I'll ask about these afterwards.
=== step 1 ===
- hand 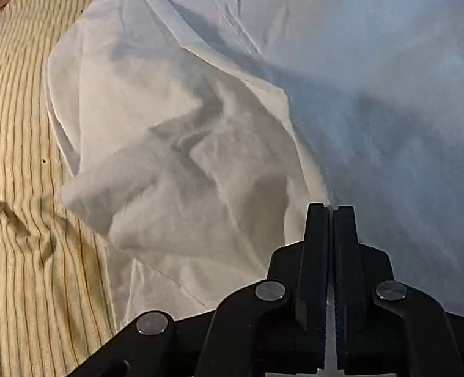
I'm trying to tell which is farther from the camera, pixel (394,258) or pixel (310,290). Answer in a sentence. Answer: Between pixel (310,290) and pixel (394,258), the one that lies farther from the camera is pixel (394,258).
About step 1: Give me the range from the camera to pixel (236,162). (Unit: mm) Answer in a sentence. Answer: The estimated depth of pixel (236,162) from the camera is 168 mm.
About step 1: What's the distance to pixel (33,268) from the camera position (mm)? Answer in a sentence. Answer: Pixel (33,268) appears at a camera distance of 196 mm.
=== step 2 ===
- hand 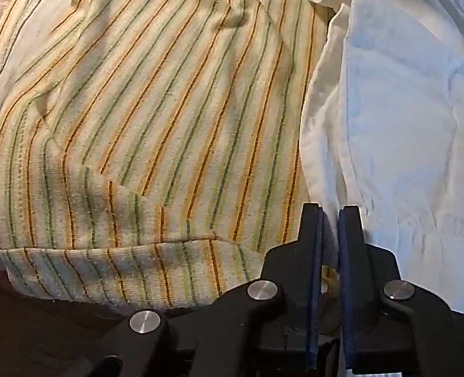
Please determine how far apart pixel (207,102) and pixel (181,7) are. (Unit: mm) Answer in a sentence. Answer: Pixel (181,7) lies at a distance from pixel (207,102) of about 59 mm.
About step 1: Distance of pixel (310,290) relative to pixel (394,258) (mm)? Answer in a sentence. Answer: The straight-line distance between pixel (394,258) and pixel (310,290) is 84 mm.
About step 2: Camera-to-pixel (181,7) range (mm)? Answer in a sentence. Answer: The distance between the lens and pixel (181,7) is 170 mm.
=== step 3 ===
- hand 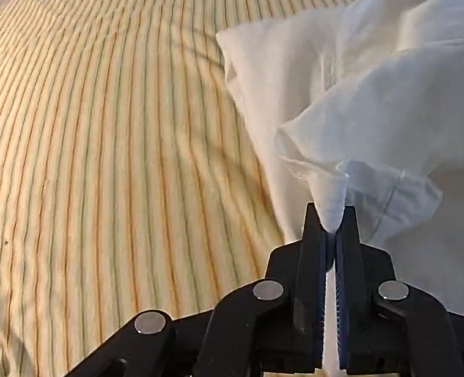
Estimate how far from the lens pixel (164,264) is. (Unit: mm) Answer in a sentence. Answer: The distance from the camera to pixel (164,264) is 190 mm.
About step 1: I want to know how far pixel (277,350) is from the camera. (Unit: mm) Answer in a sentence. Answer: Measured from the camera, pixel (277,350) is 70 mm away.
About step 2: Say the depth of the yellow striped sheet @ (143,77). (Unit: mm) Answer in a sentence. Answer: In camera coordinates, the yellow striped sheet @ (143,77) has a depth of 149 mm.
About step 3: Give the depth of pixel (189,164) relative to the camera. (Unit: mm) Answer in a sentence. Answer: The camera is separated from pixel (189,164) by 220 mm.
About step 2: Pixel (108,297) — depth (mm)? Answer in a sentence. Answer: Pixel (108,297) lies at roughly 125 mm from the camera.
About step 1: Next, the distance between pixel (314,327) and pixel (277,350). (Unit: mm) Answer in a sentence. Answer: The segment joining pixel (314,327) and pixel (277,350) has a length of 9 mm.
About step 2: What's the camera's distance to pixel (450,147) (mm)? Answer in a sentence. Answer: From the lens, pixel (450,147) is about 146 mm away.
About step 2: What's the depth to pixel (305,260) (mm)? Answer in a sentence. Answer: The camera is separated from pixel (305,260) by 94 mm.
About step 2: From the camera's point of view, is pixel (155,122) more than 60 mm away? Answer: yes
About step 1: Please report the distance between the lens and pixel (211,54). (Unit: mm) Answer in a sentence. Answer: Seen from the camera, pixel (211,54) lies at a depth of 223 mm.
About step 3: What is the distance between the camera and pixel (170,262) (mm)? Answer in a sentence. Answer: Along the camera's viewing axis, pixel (170,262) is 190 mm out.
